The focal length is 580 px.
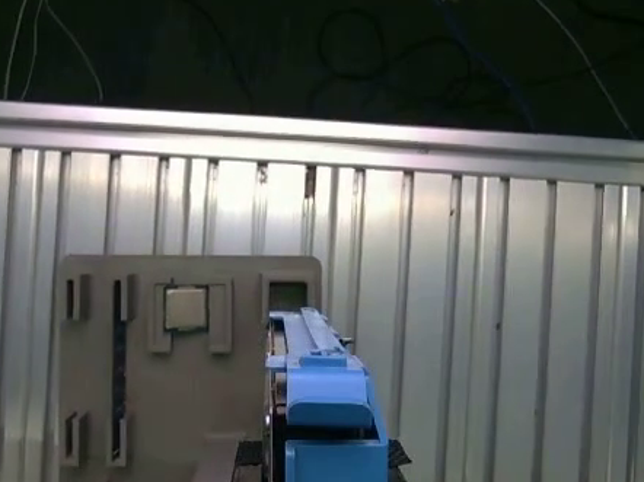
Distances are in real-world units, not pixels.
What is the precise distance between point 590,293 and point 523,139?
13.9 centimetres

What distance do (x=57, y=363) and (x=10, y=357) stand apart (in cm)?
3.8

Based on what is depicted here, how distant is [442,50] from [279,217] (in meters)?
1.012

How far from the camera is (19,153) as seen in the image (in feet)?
1.490

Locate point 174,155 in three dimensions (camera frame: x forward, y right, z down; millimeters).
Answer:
(465, -121, -70)

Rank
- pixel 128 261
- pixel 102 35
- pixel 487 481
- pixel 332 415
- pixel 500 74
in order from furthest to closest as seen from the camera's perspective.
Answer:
pixel 500 74 > pixel 102 35 > pixel 487 481 > pixel 128 261 > pixel 332 415

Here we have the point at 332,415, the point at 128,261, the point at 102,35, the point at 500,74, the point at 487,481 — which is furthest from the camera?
the point at 500,74

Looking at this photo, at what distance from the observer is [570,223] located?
494 mm

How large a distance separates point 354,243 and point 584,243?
0.191m

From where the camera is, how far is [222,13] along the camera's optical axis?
129.3 cm

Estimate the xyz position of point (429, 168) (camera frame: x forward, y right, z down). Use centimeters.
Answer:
(48.3, 8.7, -6.0)

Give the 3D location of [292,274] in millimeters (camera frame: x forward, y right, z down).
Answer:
(438, -23, 25)

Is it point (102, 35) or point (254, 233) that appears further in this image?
point (102, 35)

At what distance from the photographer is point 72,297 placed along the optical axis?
1.406ft

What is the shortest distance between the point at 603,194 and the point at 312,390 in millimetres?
450

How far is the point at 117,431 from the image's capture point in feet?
1.408

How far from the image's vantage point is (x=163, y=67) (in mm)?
1280

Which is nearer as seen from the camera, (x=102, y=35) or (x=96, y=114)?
(x=96, y=114)

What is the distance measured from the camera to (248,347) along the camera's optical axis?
0.456 m

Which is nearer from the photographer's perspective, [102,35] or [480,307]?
[480,307]

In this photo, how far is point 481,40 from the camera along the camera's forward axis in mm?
1352

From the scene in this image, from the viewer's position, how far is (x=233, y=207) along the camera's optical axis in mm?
468

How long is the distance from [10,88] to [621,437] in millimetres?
1314
